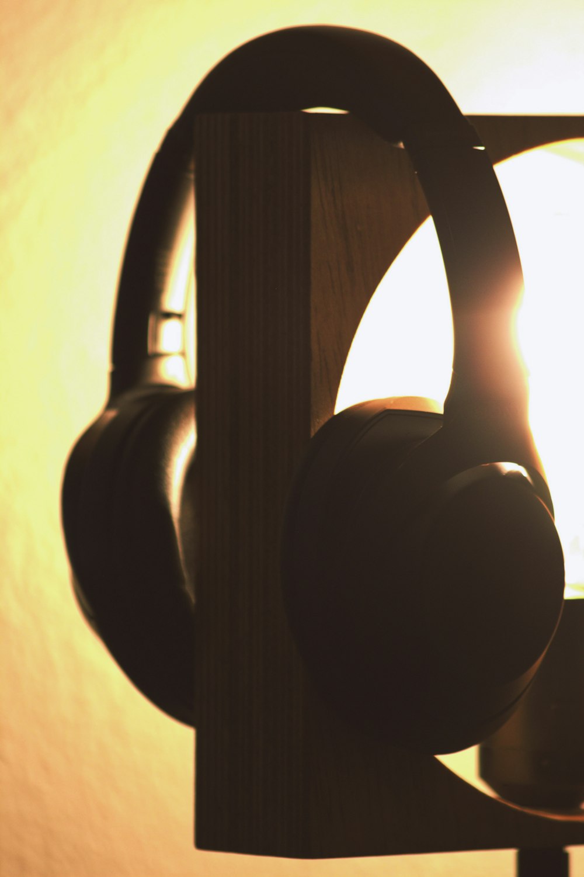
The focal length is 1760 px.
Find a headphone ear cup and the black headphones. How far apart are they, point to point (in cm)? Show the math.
Headphone ear cup: at (419, 579), depth ~ 44.6 cm
Black headphones: at (368, 479), depth ~ 46.3 cm
Gap across the image ~ 2.8 cm
Depth gap = 46.3 - 44.6 = 1.7 cm
Straight-line distance = sqrt(gap across the image**2 + depth gap**2) = sqrt(2.8**2 + 1.7**2) = 3.3 cm
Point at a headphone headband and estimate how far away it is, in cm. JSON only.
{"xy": [396, 121], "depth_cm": 47.8}
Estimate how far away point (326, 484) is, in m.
0.467
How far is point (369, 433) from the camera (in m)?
0.470
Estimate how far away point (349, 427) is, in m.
0.473
